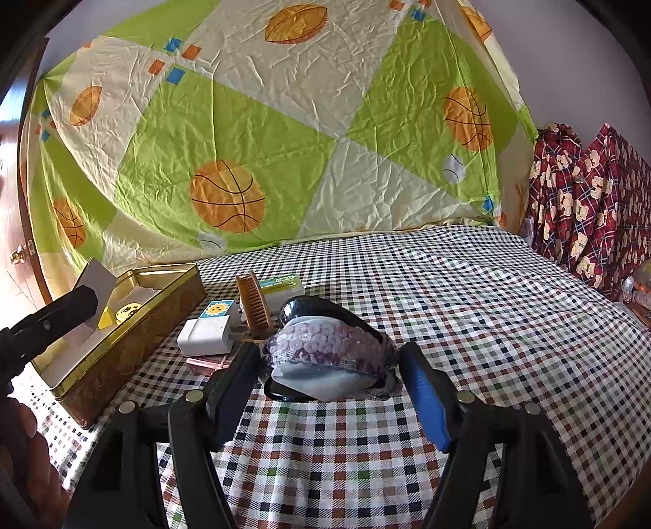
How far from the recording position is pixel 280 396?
95 mm

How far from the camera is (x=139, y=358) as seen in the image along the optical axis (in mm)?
207

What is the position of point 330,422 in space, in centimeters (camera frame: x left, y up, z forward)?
(-0.2, -9.5, 14.9)

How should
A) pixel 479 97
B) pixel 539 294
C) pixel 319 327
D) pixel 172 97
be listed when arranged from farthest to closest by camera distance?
pixel 479 97 > pixel 172 97 > pixel 539 294 > pixel 319 327

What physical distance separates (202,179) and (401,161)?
0.399 metres

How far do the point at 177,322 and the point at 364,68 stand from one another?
55.2 cm

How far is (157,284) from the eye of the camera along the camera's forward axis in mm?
378

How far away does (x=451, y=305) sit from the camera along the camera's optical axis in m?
0.252

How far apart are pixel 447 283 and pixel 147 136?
61.8 cm

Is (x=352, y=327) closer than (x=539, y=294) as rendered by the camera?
Yes

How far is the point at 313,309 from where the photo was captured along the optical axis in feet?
0.344

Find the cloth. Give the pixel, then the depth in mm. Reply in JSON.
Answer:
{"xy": [467, 309], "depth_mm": 240}

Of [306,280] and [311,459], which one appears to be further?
[306,280]

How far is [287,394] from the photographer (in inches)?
3.65

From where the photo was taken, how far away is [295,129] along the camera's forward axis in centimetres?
40.6

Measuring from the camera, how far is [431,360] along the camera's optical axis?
18.7cm

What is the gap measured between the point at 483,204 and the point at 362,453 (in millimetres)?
562

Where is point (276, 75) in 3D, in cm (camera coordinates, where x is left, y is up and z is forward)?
(9.9, 39.4, 35.3)
